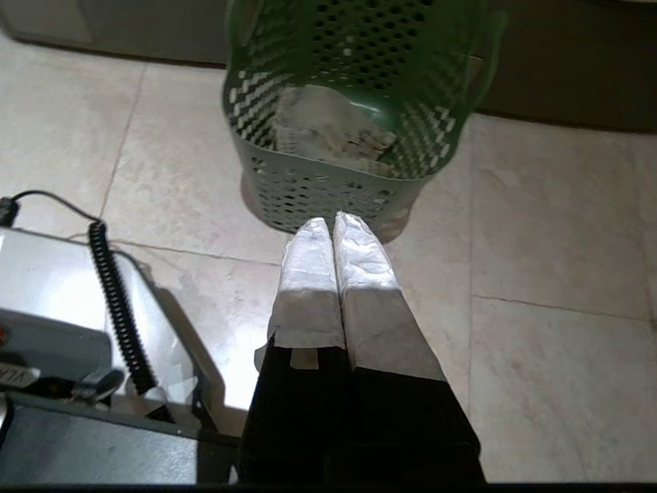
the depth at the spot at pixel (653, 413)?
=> ~818 mm
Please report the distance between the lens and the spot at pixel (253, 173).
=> ~596 mm
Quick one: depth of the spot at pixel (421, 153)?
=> ~703 mm
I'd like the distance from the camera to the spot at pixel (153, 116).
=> ~857 mm
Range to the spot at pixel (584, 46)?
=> ~774 mm
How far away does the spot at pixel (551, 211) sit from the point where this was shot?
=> ~919 mm
